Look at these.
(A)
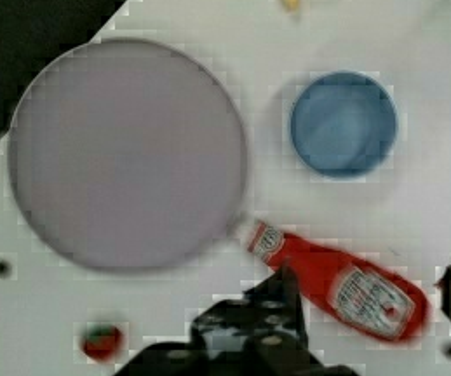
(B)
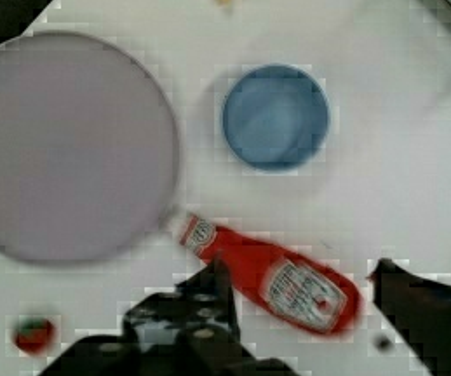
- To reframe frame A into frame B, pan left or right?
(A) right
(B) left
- A
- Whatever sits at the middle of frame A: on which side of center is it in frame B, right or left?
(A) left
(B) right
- A
